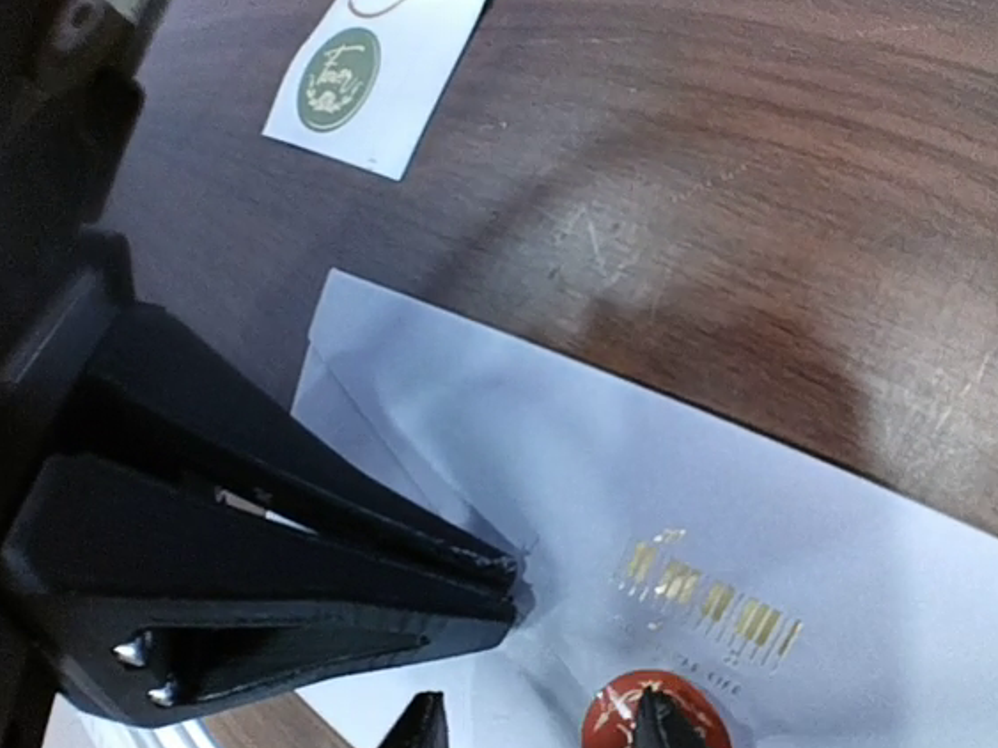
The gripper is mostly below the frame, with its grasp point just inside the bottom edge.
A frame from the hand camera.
- end-effector offset to the small white sticker card seen at (366, 78) (cm): 5 left / 11 up / 10 forward
- the red round sticker seen at (610, 720) left-right relation to gripper: right
